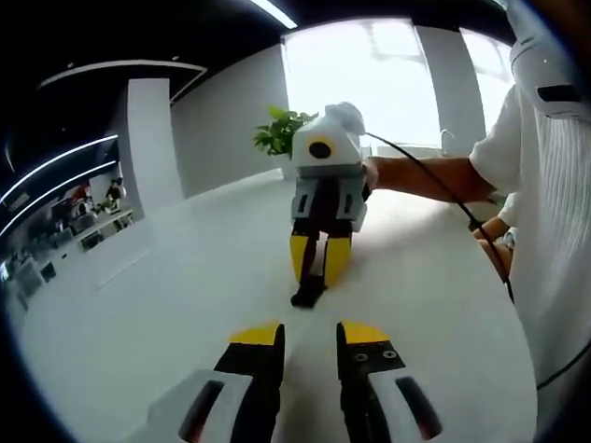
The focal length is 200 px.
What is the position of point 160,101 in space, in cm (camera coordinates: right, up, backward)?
(-174.4, 156.5, -171.6)

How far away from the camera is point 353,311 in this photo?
0.149m

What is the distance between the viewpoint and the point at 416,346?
10.0cm

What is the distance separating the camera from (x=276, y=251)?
273 millimetres

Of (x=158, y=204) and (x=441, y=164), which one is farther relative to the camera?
(x=158, y=204)

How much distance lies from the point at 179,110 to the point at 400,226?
3.519 metres

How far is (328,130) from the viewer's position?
184 mm

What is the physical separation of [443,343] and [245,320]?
0.167m

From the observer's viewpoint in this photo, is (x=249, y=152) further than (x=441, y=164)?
Yes

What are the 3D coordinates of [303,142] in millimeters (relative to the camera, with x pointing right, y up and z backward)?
(8, 85, -198)

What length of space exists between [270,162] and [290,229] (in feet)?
7.153

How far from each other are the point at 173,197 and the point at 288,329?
8.725ft

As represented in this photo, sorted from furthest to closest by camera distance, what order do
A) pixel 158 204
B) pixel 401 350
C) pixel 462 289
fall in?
pixel 158 204 → pixel 462 289 → pixel 401 350

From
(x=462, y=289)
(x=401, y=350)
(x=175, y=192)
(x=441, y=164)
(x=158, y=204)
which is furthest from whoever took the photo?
(x=175, y=192)

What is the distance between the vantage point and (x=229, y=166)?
2.561 m

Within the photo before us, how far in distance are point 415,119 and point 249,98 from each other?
6.480 feet

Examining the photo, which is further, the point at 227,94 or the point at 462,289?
the point at 227,94

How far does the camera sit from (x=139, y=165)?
5.677 ft

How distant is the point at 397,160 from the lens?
0.272 metres

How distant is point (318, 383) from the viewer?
93 millimetres

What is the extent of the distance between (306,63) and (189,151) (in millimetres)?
2166

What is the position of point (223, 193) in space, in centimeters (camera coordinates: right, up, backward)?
(-33.1, 13.1, -86.0)

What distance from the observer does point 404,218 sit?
1.024 feet
